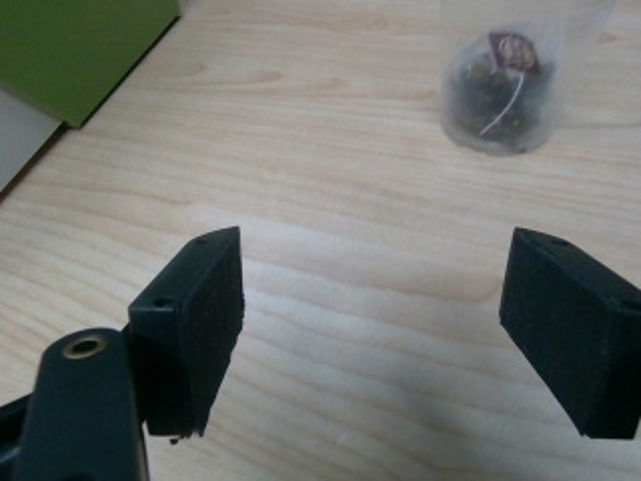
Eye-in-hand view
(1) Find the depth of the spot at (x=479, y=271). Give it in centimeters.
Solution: 15.2 centimeters
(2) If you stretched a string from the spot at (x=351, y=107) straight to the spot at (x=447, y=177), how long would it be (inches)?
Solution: 2.5 inches
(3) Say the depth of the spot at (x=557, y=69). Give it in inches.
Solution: 6.1 inches
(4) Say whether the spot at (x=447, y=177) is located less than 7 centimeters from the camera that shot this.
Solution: no
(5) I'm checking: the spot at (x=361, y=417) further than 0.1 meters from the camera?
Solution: yes
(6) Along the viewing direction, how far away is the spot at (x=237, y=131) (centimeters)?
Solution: 21.6 centimeters
